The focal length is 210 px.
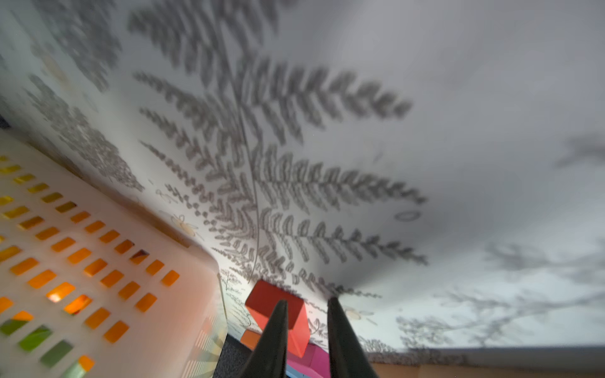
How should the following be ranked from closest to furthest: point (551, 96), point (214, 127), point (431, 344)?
point (551, 96)
point (214, 127)
point (431, 344)

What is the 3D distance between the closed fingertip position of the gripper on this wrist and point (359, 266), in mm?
37

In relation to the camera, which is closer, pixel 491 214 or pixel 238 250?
pixel 491 214

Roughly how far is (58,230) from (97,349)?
0.210 ft

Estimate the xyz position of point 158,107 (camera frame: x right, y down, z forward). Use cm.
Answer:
(-4.9, -2.5, 7.0)

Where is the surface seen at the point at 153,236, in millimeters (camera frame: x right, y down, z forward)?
(-93, 26, 129)

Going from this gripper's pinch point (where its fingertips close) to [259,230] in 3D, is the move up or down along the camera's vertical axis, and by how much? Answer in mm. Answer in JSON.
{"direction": "up", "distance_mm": 34}

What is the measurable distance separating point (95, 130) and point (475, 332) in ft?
0.59

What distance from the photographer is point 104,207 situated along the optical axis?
0.13m

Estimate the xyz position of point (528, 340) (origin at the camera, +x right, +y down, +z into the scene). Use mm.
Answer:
(65, 41, 62)

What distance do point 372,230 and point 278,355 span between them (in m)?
0.05

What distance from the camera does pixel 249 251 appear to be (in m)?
0.11

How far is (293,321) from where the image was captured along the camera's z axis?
0.358ft

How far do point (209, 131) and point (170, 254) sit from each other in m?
0.10

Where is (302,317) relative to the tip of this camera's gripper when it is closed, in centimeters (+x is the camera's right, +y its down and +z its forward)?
(-0.3, 1.7, 2.5)

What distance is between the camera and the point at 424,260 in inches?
2.39

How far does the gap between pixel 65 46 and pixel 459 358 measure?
18.2 cm

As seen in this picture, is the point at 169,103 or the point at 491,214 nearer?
the point at 491,214

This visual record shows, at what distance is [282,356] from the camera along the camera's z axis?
0.08 m

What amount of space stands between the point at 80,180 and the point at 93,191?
0.01 m

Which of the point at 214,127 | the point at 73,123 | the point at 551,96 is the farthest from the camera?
the point at 73,123

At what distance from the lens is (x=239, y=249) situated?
0.385ft

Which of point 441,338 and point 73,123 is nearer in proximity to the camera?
point 441,338

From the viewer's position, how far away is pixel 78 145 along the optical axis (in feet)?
0.43

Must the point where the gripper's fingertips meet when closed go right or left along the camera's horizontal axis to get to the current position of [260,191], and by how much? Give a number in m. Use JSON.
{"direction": "left", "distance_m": 0.017}

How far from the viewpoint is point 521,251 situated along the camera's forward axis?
4.6 cm

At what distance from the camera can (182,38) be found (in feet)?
0.16
